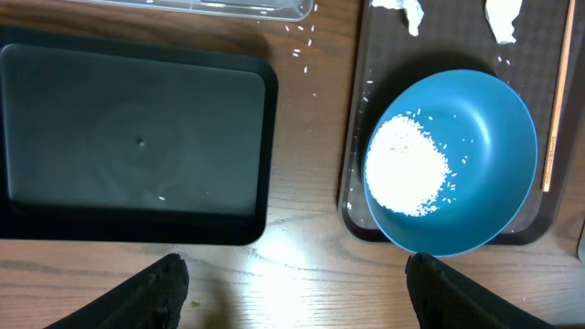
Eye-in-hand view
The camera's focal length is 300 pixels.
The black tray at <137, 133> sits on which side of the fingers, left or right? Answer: Left.
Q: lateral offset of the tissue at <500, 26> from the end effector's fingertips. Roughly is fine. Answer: 9 inches to the right.
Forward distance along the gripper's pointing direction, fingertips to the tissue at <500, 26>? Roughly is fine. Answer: About 12 inches.
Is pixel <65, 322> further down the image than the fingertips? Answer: Yes.
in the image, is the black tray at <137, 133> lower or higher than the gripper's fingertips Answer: Higher.
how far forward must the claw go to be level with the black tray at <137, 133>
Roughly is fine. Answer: About 8 inches.
